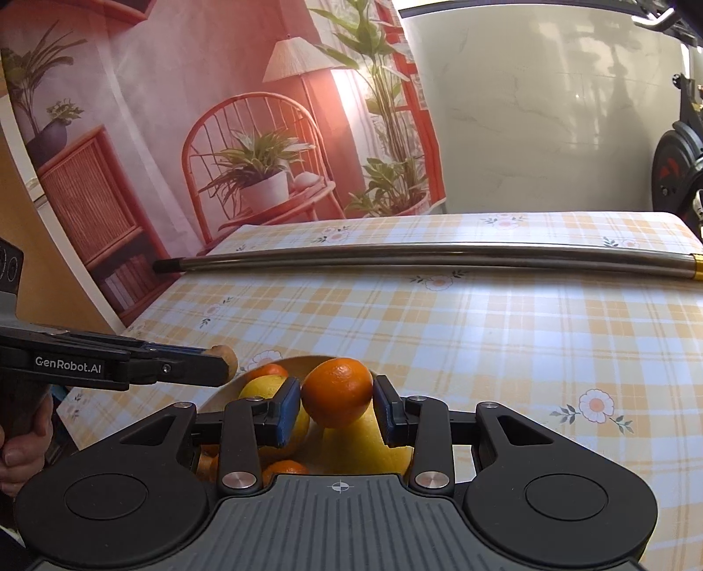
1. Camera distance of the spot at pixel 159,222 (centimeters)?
Approx. 71.5 centimeters.
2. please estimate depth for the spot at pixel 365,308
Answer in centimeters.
Approx. 36.0 centimeters.
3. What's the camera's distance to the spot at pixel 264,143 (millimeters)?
Approx. 790 millimeters.
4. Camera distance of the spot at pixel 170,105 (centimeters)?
Approx. 61.4 centimeters.
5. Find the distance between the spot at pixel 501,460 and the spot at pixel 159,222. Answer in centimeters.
Approx. 84.7 centimeters.
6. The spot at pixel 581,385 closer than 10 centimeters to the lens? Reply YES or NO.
NO.
